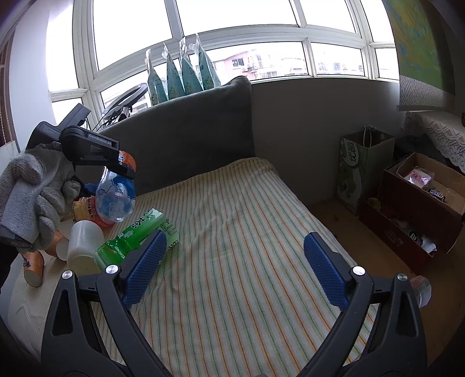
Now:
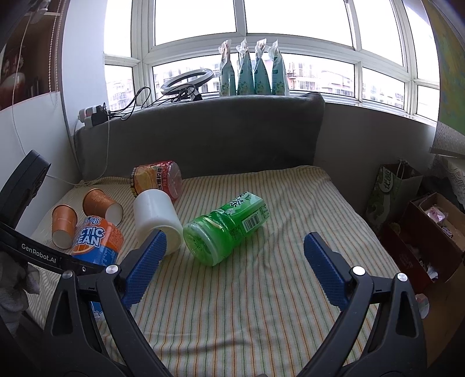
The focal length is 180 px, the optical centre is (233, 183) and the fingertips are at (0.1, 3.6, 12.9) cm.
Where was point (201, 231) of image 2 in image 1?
[99, 259]
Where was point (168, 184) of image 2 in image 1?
[98, 212]
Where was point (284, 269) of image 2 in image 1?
[192, 292]
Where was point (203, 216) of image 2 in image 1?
[104, 243]
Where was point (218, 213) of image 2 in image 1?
[118, 237]
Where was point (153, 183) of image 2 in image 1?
[87, 213]
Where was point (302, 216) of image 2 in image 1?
[224, 223]
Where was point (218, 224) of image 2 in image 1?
[113, 249]
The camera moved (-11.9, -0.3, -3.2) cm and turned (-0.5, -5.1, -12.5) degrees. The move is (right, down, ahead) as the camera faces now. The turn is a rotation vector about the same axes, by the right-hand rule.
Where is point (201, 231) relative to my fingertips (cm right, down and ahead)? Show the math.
In image 1: (99, 259)
Lens distortion: too large to triangulate
Depth by eye ≈ 19.5 cm
Right of the camera ≈ -3.6 cm
Down from the camera ≈ 5.4 cm
From the fingertips = (right, down, depth) - fingertips = (-3.6, 5.4, 19.5) - (0.1, 3.6, 12.9) = (-3.7, 1.8, 6.6) cm
Between the fingers? no
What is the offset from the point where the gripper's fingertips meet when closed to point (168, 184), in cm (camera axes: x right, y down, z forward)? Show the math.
In image 1: (98, 212)
Lens distortion: too large to triangulate
Depth by eye ≈ 32.6 cm
Right of the camera ≈ -12.4 cm
Down from the camera ≈ 0.1 cm
From the fingertips = (right, down, depth) - fingertips = (-12.4, 0.1, 32.6) - (0.1, 3.6, 12.9) = (-12.5, -3.5, 19.7) cm
Between the fingers? no
